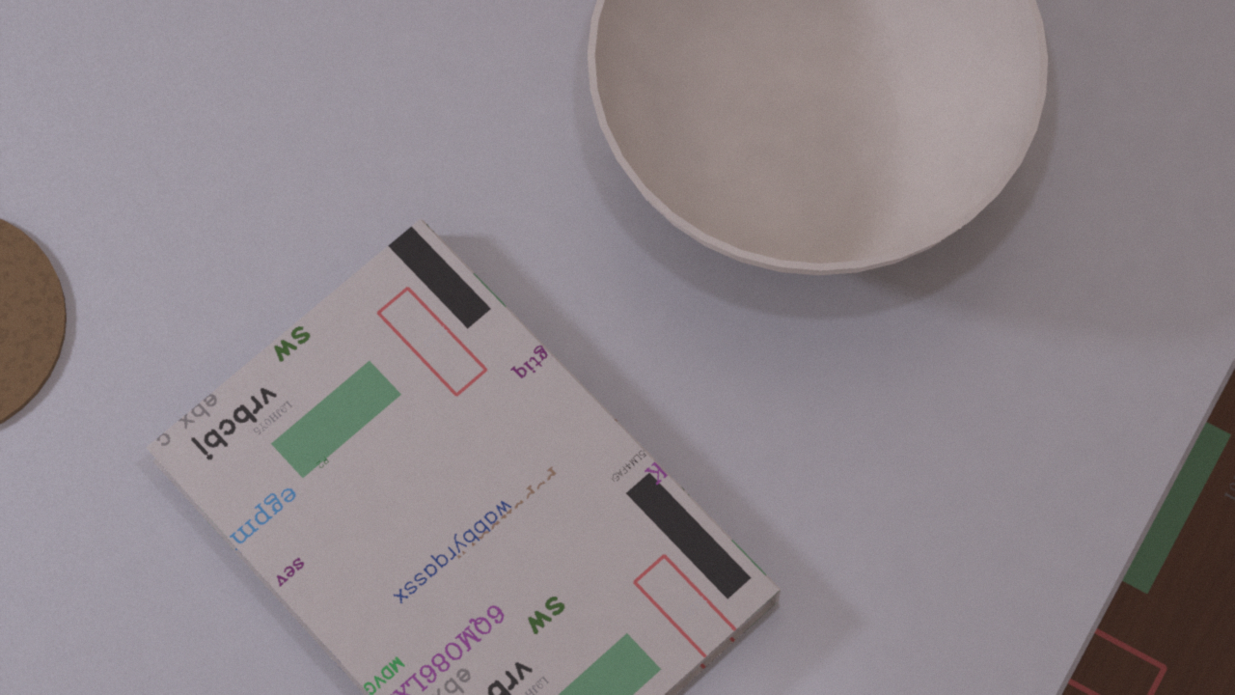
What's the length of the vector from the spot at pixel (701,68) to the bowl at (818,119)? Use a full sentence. The distance separating the spot at pixel (701,68) and the bowl at (818,119) is roughly 5.4 centimetres.
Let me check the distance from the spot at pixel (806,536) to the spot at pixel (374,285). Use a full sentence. From the spot at pixel (806,536) to the spot at pixel (374,285) it is 20.3 centimetres.
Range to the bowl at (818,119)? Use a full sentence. Along the camera's viewing axis, the bowl at (818,119) is 124.0 centimetres out.
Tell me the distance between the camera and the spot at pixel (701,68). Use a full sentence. Looking through the camera, the spot at pixel (701,68) is about 124.5 centimetres away.
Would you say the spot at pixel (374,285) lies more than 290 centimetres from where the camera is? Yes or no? no
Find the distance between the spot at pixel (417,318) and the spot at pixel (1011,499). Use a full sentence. The estimated distance from the spot at pixel (1011,499) to the spot at pixel (417,318) is 25.2 centimetres.
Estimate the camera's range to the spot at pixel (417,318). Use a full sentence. The depth at the spot at pixel (417,318) is 119.5 centimetres.
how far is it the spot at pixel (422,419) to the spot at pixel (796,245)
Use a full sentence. The Euclidean distance from the spot at pixel (422,419) to the spot at pixel (796,245) measures 17.0 centimetres.
